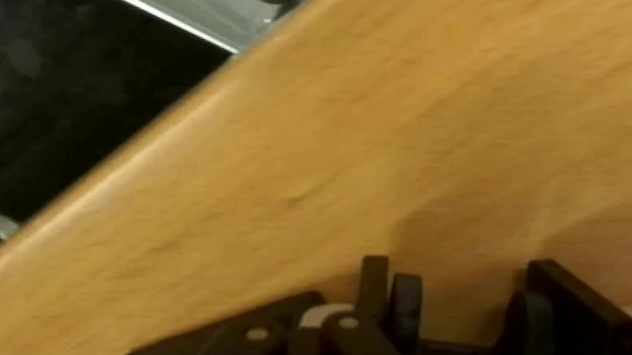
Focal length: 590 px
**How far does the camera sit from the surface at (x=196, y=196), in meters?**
Looks like 0.178 m.

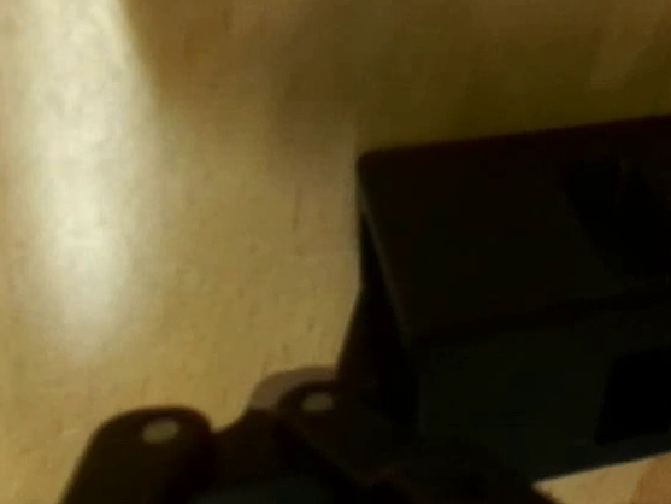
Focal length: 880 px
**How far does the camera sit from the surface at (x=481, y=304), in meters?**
Looks like 0.127 m.

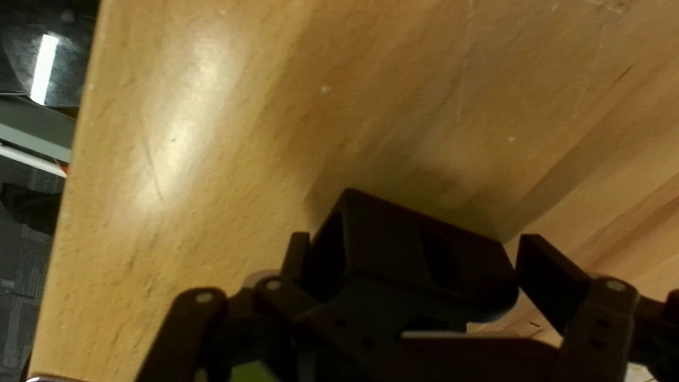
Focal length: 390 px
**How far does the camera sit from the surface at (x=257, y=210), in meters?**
Looks like 0.162 m.

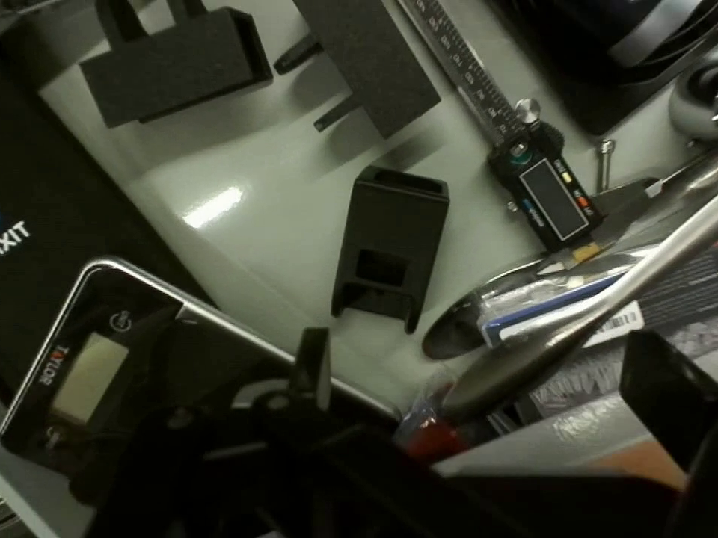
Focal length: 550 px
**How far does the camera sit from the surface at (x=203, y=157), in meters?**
Looks like 0.302 m.

